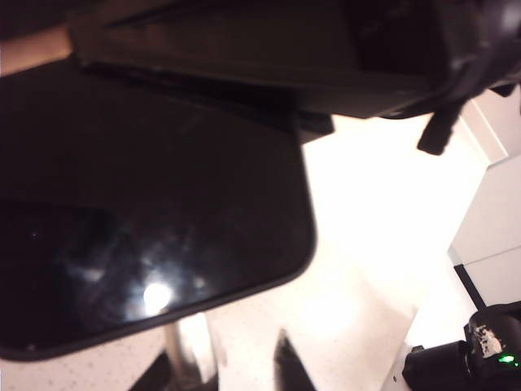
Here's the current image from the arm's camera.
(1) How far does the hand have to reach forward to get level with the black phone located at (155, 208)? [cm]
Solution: approximately 0.7 cm
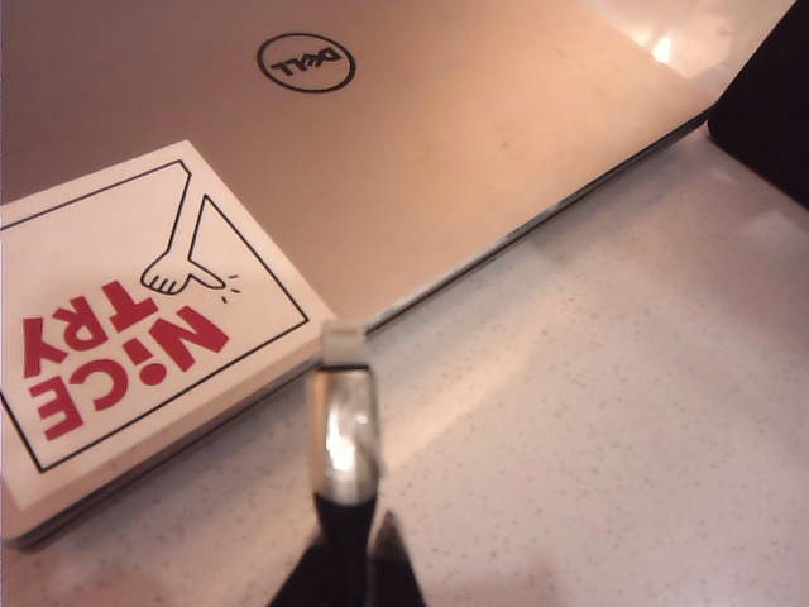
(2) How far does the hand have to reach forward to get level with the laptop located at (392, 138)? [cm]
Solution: approximately 16.1 cm
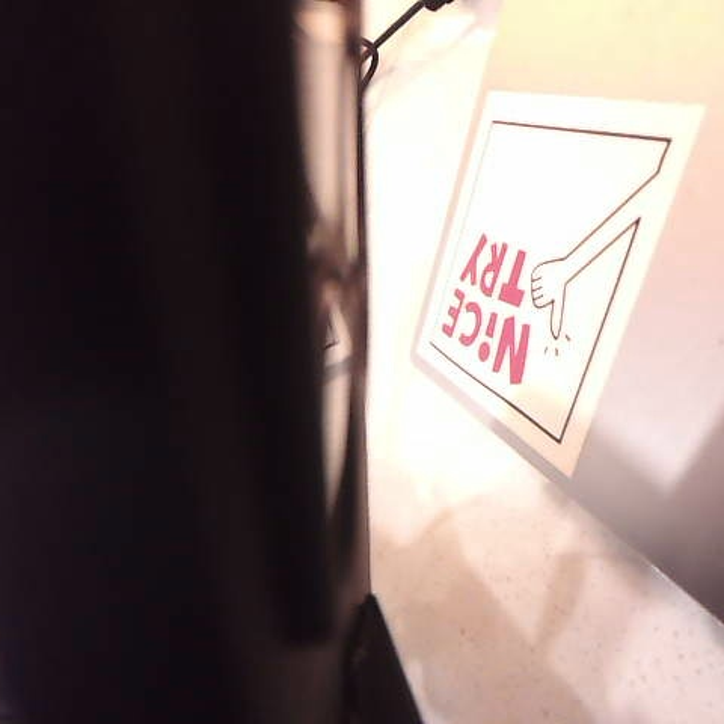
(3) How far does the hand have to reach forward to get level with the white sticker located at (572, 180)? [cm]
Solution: approximately 11.9 cm
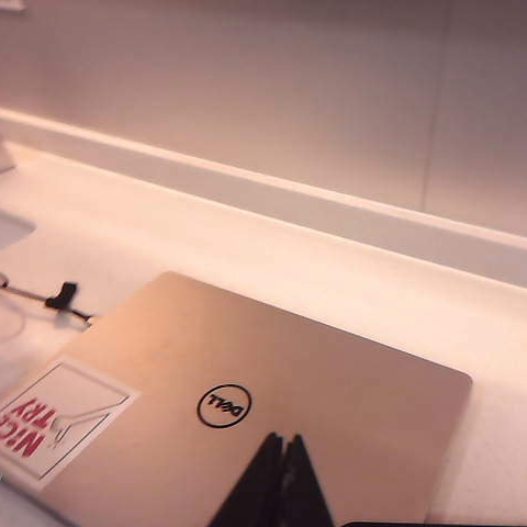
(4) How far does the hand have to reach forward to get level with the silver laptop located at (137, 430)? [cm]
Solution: approximately 17.8 cm
